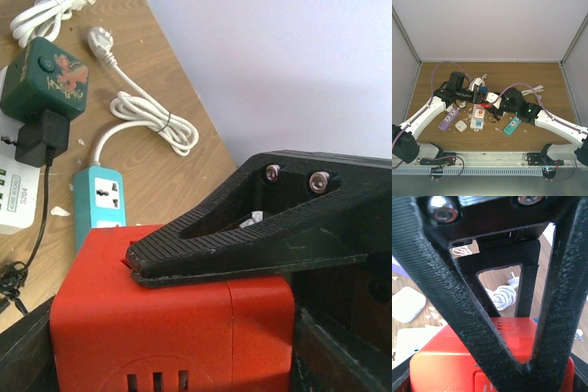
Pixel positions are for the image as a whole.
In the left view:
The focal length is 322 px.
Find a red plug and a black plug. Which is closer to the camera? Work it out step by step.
Red plug: at (158, 326), depth ≈ 7.5 cm
Black plug: at (44, 139), depth ≈ 26.5 cm
Depths: 7.5 < 26.5
Closer to the camera: red plug
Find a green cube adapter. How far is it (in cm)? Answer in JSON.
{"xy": [44, 77], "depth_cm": 26.5}
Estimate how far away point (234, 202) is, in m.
0.118
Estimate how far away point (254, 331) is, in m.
0.077
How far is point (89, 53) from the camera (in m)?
0.442
